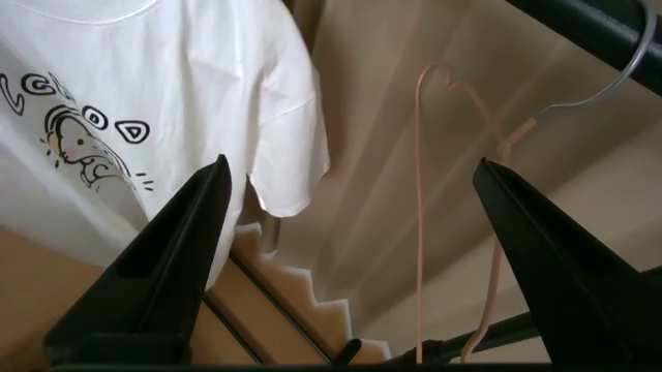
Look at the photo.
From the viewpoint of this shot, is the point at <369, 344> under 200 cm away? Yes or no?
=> yes
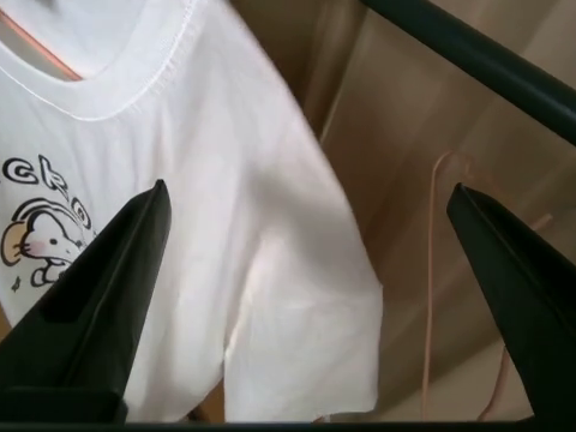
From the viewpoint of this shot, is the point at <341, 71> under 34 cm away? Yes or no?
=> no
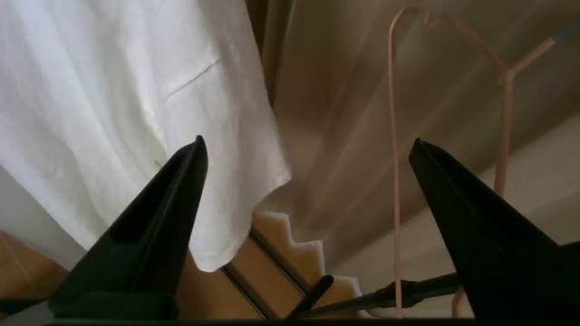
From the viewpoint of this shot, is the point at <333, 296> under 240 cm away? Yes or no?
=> yes
